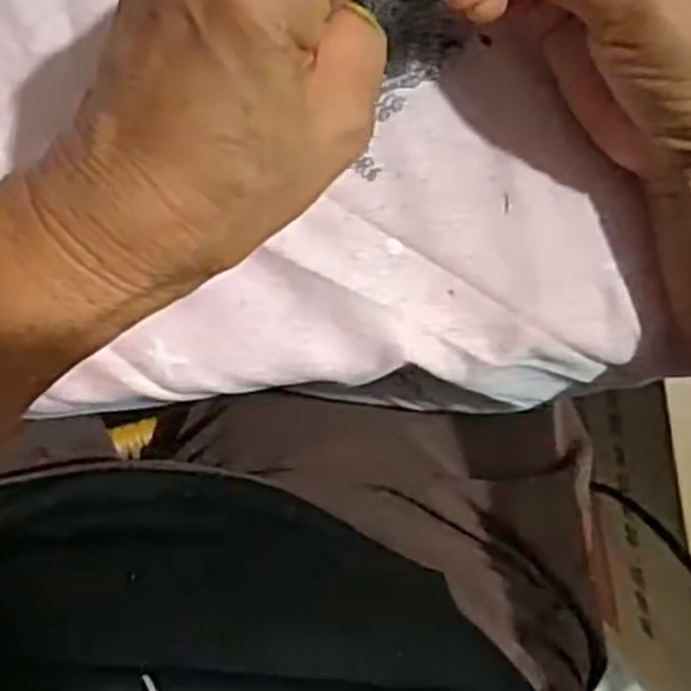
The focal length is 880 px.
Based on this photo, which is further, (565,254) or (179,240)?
(565,254)

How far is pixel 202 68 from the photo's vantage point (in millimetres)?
191

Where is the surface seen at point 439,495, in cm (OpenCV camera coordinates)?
(4.4, 7.0, 43.3)

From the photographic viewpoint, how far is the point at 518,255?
1.054 ft

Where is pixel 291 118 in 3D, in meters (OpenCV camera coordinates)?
(-0.013, -0.054, 0.204)

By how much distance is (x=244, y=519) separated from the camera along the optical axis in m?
0.39

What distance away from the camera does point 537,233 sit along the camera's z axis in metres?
0.32

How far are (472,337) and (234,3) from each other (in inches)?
6.73

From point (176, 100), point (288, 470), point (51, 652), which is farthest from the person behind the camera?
point (288, 470)

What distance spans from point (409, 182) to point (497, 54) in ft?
0.18

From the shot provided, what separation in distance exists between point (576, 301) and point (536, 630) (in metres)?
0.19

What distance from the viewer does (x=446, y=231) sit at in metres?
0.32

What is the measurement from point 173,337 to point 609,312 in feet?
0.51

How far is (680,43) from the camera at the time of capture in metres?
0.25

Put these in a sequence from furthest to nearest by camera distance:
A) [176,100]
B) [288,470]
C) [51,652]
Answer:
[288,470]
[51,652]
[176,100]

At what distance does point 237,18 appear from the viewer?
0.18m

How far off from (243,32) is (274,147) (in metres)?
0.03

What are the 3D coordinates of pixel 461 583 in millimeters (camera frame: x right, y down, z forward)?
(53, 109, 428)

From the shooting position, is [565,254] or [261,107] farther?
[565,254]

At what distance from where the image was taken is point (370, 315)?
31.5 cm

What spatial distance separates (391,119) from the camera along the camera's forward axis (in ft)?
1.03

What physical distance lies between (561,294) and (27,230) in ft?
0.63

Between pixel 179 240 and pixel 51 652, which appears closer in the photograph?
pixel 179 240
